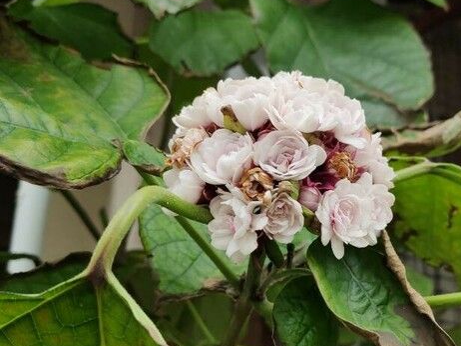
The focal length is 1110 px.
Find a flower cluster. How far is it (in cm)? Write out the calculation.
Pixel: (280, 163)
Opposite edges: (173, 137), (392, 195)
Apparent size = sqrt((392 - 173)**2 + (195 - 137)**2) = 227 px
Physical size ~ 9.2 cm
Distance = focal length * physical size / apparent size = 1110 * 9.2 / 227 = 45.0 cm
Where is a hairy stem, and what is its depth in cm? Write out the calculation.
Pixel: (130, 217)
Opposite edges: (86, 269), (181, 198)
Apparent size = sqrt((181 - 86)**2 + (269 - 198)**2) = 119 px
Physical size ~ 4.7 cm
Distance = focal length * physical size / apparent size = 1110 * 4.7 / 119 = 43.8 cm
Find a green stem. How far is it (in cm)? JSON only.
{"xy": [231, 335], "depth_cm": 52.5}
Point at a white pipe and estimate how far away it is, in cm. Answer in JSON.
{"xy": [28, 191], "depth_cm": 78.5}
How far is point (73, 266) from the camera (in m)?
0.563
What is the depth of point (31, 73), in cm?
55.1
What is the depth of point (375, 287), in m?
0.466
